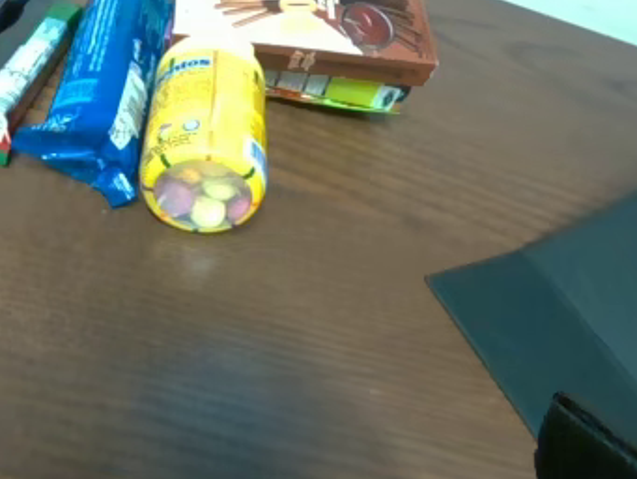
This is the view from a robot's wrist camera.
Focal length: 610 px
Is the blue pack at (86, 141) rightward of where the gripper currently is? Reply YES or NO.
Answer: NO.
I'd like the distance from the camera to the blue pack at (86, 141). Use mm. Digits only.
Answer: 261
